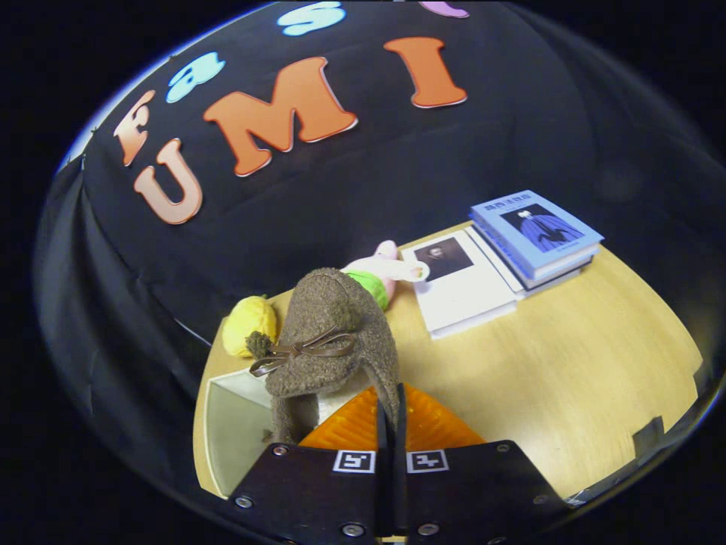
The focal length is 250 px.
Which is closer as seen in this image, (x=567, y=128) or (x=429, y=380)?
(x=429, y=380)

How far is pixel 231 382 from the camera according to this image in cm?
31.9

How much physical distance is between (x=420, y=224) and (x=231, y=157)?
62.2 cm

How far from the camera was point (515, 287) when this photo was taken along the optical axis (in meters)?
0.370

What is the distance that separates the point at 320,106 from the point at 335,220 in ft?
1.279

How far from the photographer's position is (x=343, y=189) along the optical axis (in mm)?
660

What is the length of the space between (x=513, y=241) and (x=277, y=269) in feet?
2.384

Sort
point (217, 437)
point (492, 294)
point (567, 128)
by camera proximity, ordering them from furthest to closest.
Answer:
point (567, 128)
point (492, 294)
point (217, 437)

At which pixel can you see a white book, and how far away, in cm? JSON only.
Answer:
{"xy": [465, 284], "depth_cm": 43.1}

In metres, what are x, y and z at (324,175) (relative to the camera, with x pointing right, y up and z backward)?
(-0.111, 0.303, -0.632)

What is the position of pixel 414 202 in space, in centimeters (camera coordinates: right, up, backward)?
(14.6, 23.5, -68.4)

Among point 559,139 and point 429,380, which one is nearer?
point 429,380

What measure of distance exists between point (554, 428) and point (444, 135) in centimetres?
76.0

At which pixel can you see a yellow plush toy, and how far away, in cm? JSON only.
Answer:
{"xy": [249, 324], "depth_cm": 54.9}

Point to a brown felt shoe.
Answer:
(329, 333)

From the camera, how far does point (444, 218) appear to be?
713 mm

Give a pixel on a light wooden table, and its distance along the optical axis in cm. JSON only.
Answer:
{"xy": [567, 378], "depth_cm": 23.1}

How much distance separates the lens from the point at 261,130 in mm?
529

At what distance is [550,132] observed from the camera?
1.580ft

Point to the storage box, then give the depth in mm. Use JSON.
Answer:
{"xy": [234, 431], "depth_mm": 278}

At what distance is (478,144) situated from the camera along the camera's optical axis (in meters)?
0.555

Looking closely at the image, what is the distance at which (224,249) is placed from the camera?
77.3 cm
